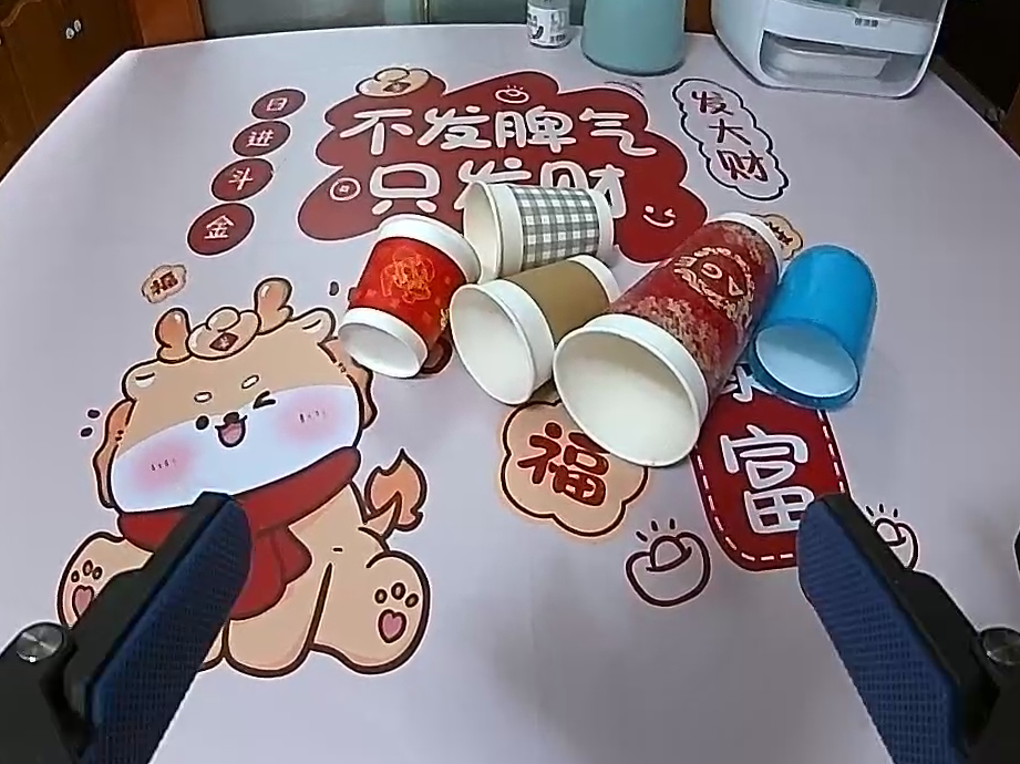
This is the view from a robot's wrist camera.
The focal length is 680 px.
Operator: Which way should the wrist shift in the image, left or right, to go from hovering above the blue plastic cup at pixel (813, 328) to hovering above the teal canister?
A) left B) right
Robot: A
Operator: Of the small white bottle at pixel (549, 7) and the brown cup at pixel (527, 320), is the small white bottle at pixel (549, 7) the one that isn't nearer the camera?
A) no B) yes
Robot: B
Operator: Were the two exactly the same model, which would appear tinier in this gripper's view, the small white bottle at pixel (549, 7) or the brown cup at pixel (527, 320)?
A) the small white bottle B) the brown cup
Robot: A
Operator: To group a napkin with the tall red patterned cup at pixel (671, 353), which side of the photo, left or right, should it be placed on?
A) left B) right
Robot: B
Operator: With the gripper at the image centre, which of its sides is less likely to bump the tall red patterned cup at pixel (671, 353), left or right?
A) left B) right
Robot: A
Operator: Does the tall red patterned cup at pixel (671, 353) miss out on being the less distant of it and the teal canister from the lens?
A) yes B) no
Robot: B
